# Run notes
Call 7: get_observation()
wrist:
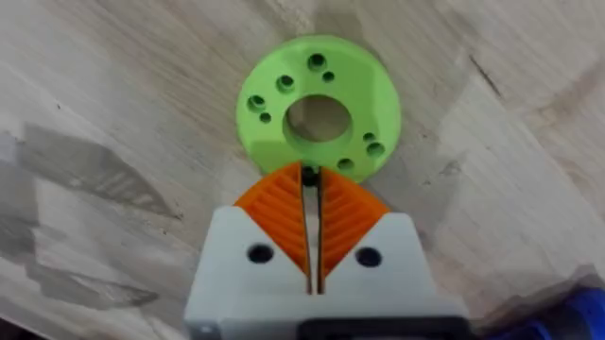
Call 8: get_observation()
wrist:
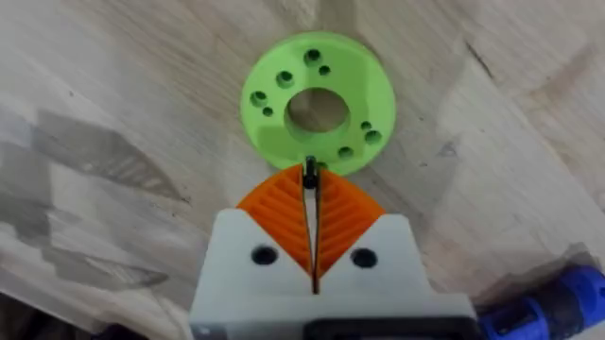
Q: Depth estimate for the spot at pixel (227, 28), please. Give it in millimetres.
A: 190
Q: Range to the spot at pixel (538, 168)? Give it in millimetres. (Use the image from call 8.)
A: 227
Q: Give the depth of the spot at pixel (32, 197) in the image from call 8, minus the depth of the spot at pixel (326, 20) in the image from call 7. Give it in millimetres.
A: 98
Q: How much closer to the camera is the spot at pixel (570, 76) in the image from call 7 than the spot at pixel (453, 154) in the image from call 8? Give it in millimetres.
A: 45
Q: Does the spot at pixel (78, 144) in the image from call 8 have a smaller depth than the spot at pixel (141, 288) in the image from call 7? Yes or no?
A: yes
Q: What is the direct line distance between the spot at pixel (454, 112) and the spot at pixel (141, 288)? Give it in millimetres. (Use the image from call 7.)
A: 282
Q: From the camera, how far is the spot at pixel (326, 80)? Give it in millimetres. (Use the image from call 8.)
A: 191
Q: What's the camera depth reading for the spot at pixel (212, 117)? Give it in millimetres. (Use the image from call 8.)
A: 221
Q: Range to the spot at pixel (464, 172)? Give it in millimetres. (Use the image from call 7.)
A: 215
